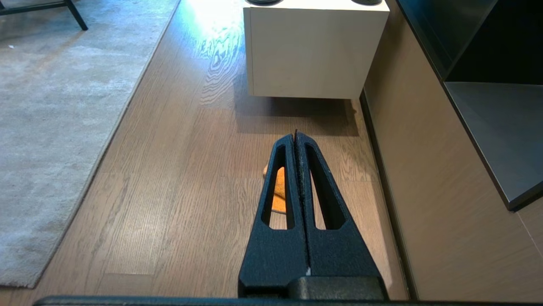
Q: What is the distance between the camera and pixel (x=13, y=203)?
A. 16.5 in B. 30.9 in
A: B.
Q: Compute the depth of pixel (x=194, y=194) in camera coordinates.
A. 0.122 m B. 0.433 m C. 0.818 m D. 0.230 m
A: C.
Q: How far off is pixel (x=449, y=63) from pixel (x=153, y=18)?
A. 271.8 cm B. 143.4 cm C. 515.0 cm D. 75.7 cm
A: B.
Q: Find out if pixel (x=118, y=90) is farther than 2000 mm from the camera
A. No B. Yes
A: A.
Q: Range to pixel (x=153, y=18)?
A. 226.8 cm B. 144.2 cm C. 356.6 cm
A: B.
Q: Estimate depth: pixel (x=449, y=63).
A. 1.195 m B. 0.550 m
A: B.
